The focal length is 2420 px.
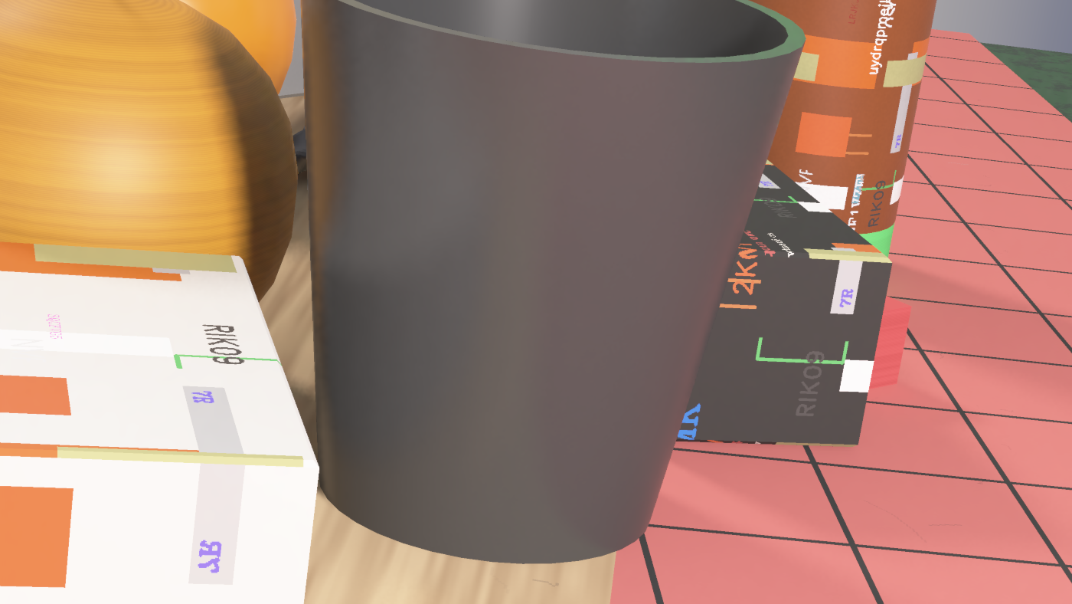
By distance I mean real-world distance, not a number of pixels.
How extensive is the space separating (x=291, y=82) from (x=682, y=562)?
0.311 metres

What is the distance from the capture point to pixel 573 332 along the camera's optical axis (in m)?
0.387

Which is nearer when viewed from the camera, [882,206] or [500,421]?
[500,421]

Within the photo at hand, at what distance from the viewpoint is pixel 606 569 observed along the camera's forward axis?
0.409 metres

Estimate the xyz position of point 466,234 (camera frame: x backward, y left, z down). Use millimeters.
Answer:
(-380, 11, -11)

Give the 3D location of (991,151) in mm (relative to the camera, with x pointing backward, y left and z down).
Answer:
(-753, -142, -47)

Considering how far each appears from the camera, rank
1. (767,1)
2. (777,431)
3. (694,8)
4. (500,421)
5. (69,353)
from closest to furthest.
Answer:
(69,353) < (500,421) < (694,8) < (777,431) < (767,1)

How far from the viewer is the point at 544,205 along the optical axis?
1.236ft

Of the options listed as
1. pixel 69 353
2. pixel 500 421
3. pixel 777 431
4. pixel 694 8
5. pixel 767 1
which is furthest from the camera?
pixel 767 1

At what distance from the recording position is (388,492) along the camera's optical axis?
1.330ft

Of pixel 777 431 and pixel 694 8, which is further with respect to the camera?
pixel 777 431

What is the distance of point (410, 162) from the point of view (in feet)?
1.246

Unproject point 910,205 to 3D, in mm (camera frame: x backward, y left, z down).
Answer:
(-675, -105, -27)

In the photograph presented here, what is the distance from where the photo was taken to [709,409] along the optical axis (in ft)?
1.542

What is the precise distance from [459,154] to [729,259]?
0.184ft

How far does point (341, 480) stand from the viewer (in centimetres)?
41.4

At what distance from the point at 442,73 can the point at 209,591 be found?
0.289ft

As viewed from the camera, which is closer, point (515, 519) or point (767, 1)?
point (515, 519)

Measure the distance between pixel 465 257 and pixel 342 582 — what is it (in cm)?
5.6

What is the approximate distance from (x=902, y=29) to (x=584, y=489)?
20.3cm

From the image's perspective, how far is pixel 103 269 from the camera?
1.323ft

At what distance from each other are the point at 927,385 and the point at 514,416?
0.523 ft

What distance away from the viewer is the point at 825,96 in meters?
0.565
